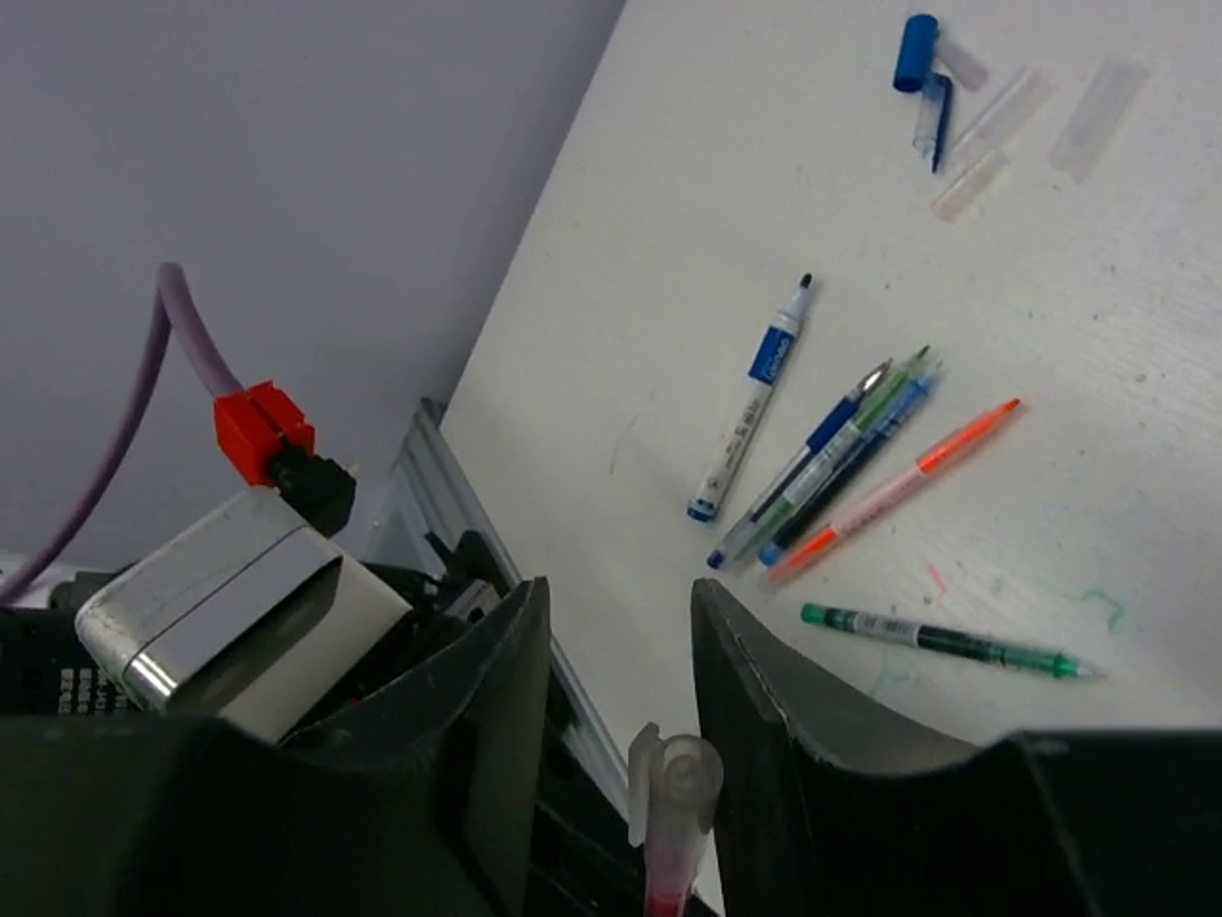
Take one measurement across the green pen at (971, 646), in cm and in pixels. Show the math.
Real span ≈ 11.8 cm
Endpoints: (800, 611), (1096, 672)
Span in pixels = √((1096 − 800)² + (672 − 611)²) = 302 px
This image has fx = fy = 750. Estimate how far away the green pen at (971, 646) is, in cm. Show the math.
Distance = focal length × real span ÷ span in pixels = 750 × 11.8 ÷ 302 = 29.3 cm
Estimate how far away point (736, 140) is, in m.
0.454
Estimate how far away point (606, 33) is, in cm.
63.3
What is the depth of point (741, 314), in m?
0.421
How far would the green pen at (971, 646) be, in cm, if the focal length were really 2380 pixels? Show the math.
Distance = focal length × real span ÷ span in pixels = 2380 × 11.8 ÷ 302 = 93.0 cm
